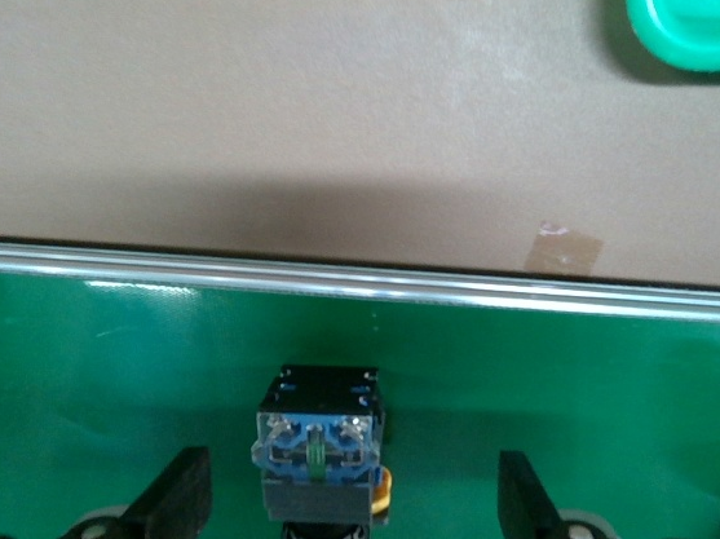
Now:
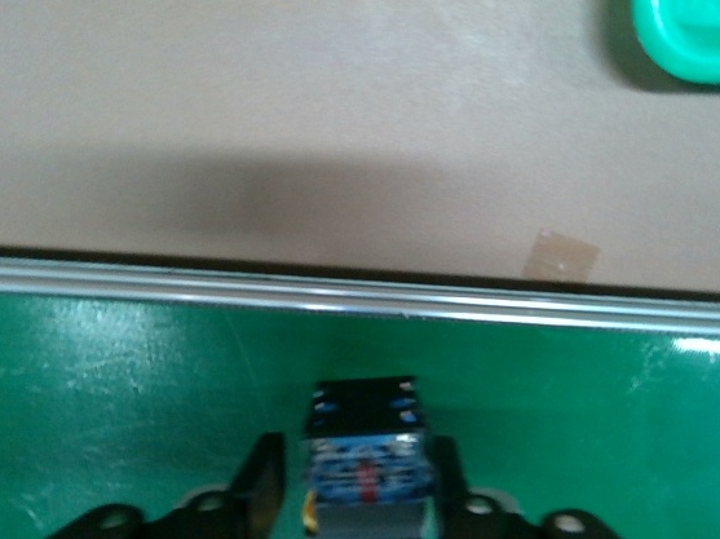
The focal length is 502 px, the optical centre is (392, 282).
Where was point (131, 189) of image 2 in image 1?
[145, 183]
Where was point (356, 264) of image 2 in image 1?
[359, 256]
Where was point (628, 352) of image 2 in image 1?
[633, 346]
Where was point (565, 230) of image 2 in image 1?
[567, 223]
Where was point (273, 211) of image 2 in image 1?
[279, 204]
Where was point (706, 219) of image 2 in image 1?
[712, 211]
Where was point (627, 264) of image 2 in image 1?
[631, 257]
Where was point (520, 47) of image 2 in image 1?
[518, 42]
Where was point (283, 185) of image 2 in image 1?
[289, 179]
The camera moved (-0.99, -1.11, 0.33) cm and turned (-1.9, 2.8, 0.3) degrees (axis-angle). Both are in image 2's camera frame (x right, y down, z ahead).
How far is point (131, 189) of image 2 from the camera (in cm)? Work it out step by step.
In image 1: (145, 183)
Lens distortion: small
Without the rotation = (145, 183) rotated by (1.9, -2.8, -0.3) degrees = (111, 164)
Parallax in y = 164 - 189 = -25 px
Pixels from centre = 164 - 282 = -118 px
Depth = (focal length * move down - pixels from centre * move ahead) / parallax = (502 * (-1.11) - (-118) * 0.33) / (-25) = (-557.22 - (-38.94)) / (-25) = -518.28 / (-25) = 20.7 cm
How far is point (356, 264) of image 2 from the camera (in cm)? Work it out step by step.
In image 1: (359, 256)
Lens distortion: small
Without the rotation = (359, 256) rotated by (1.9, -2.8, -0.3) degrees = (334, 239)
Parallax in y = 239 - 264 = -25 px
Pixels from centre = 239 - 282 = -43 px
Depth = (focal length * move down - pixels from centre * move ahead) / parallax = (502 * (-1.11) - (-43) * 0.33) / (-25) = (-557.22 - (-14.19)) / (-25) = -543.03 / (-25) = 21.7 cm
